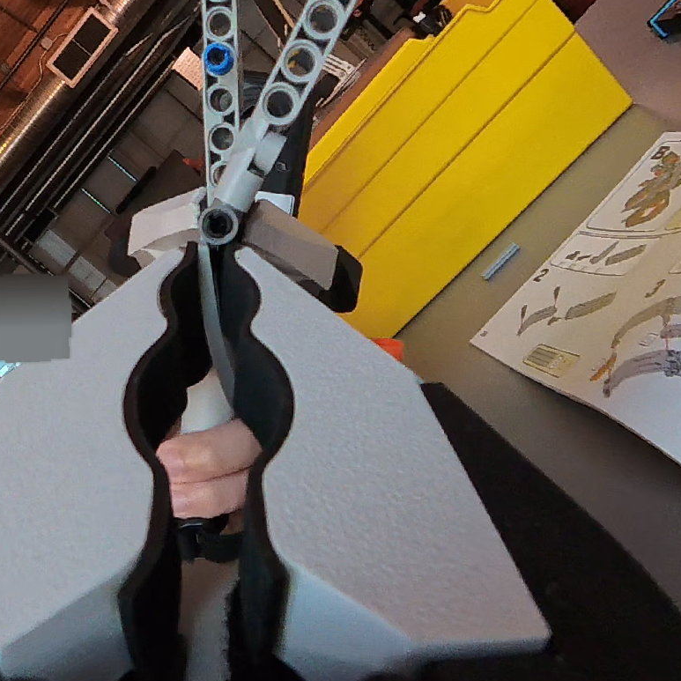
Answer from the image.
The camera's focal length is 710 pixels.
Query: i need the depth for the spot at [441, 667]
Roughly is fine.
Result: 0.07 m
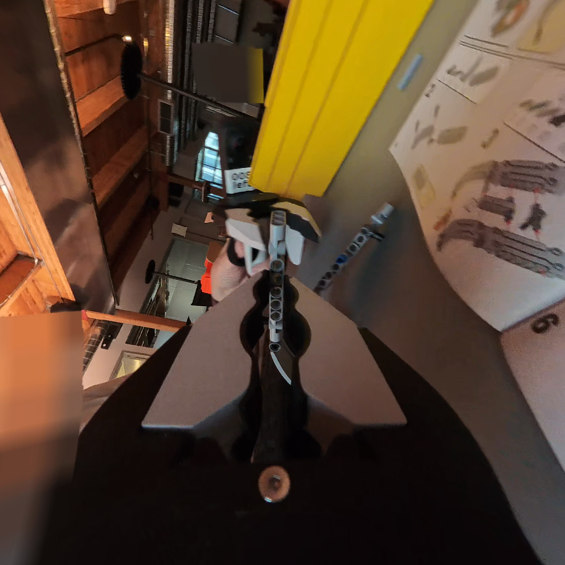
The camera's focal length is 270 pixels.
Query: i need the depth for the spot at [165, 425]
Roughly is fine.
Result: 0.06 m
